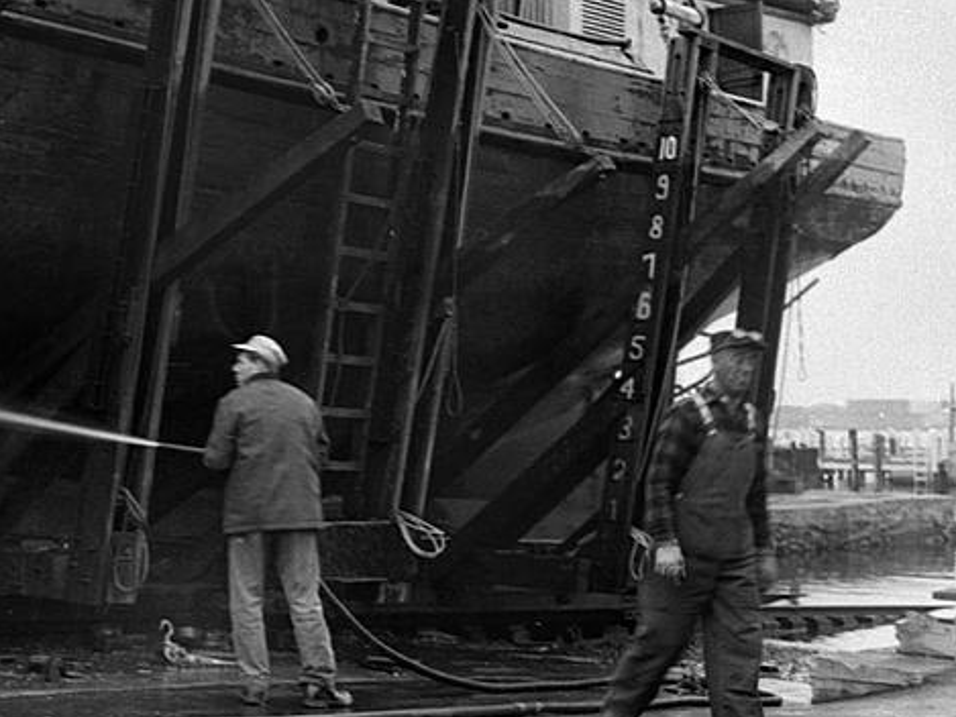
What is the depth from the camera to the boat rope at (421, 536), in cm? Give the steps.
Edge pixels: (394, 520), (447, 549)
Actual size across the view ≈ 32.0 cm
Apparent size = √((447 - 394)² + (549 - 520)²) = 60 px
Focal length ≈ 1780 px
Distance = focal length × actual size / apparent size = 1780 × 32.0 / 60 = 949.3 cm
